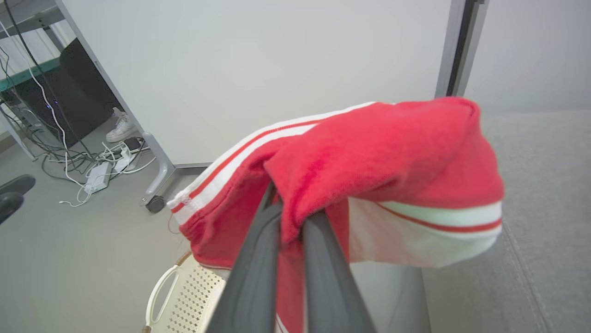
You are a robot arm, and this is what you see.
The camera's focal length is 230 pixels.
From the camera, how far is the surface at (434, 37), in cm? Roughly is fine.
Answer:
About 50 cm from the camera.
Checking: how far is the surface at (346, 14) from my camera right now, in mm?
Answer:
It's about 501 mm away.
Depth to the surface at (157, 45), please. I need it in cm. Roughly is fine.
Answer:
It's about 61 cm away.
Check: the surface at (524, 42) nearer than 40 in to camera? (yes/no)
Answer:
Yes.
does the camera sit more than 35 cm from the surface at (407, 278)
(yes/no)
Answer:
Yes.
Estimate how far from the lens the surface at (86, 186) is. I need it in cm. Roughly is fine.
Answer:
104 cm from the camera.
